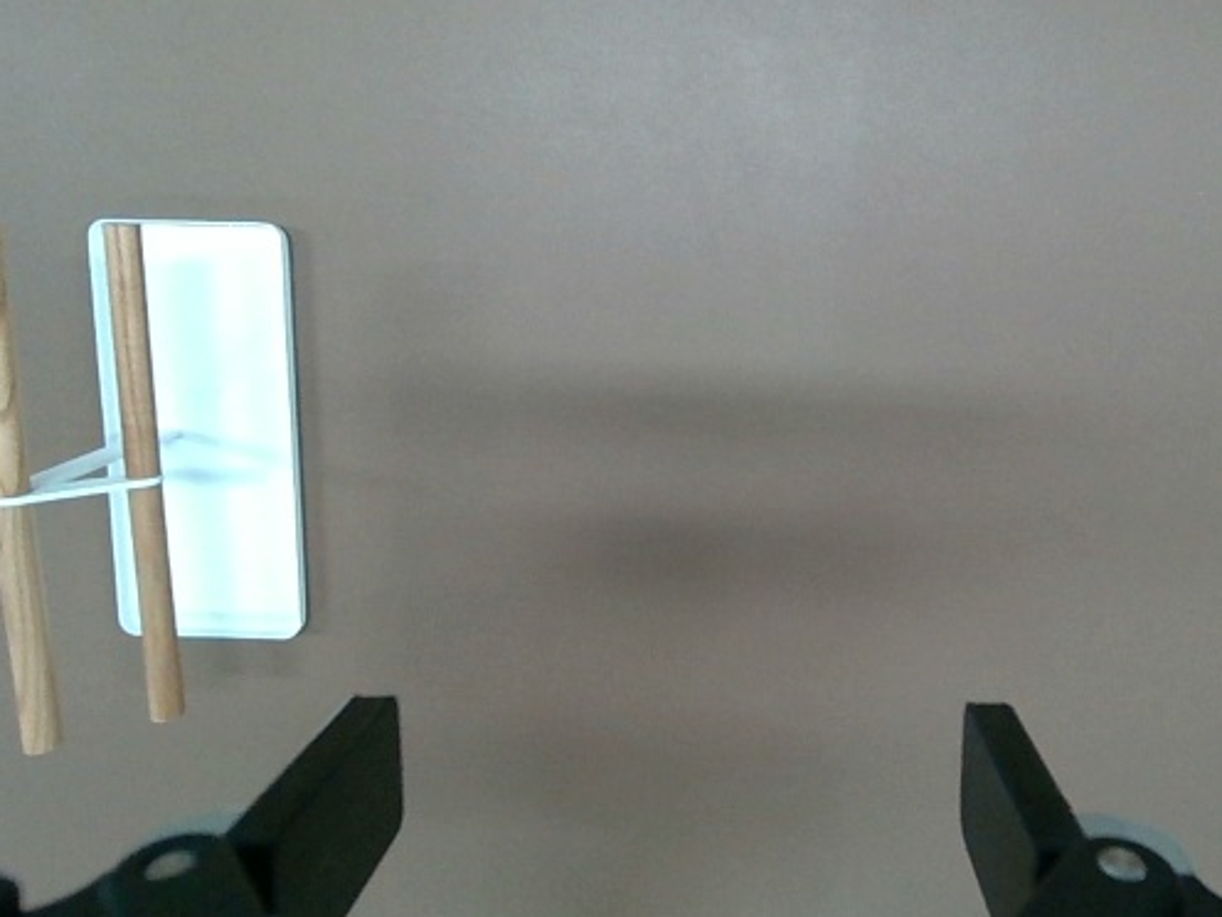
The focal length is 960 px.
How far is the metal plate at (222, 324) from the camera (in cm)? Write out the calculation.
True size ≈ 23.6 cm
Edges: (187, 223), (208, 637)
Size in pixels = √((208 - 187)² + (637 - 223)²) = 415 px
Depth = focal length · true size / size in pixels = 960 · 23.6 / 415 = 54.6 cm
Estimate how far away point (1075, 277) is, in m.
0.52
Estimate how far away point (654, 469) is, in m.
0.54
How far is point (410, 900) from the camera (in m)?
0.58
